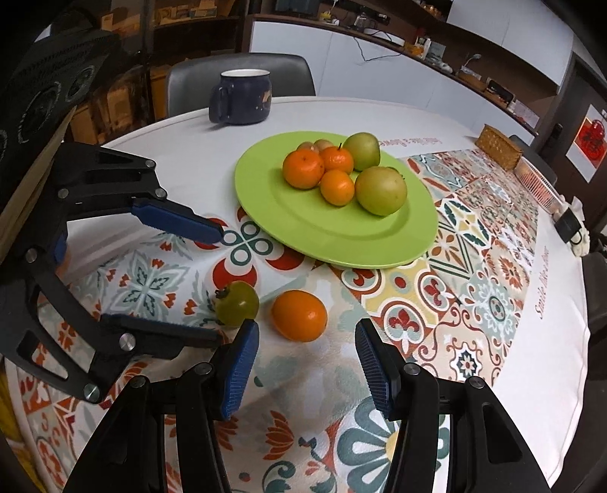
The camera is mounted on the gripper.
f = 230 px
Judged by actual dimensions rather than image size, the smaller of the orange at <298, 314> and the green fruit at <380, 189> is the orange.
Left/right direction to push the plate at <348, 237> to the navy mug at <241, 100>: left.
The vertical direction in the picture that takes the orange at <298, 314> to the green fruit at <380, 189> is up.
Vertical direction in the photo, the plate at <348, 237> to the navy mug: up.
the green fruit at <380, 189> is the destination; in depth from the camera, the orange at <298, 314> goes farther
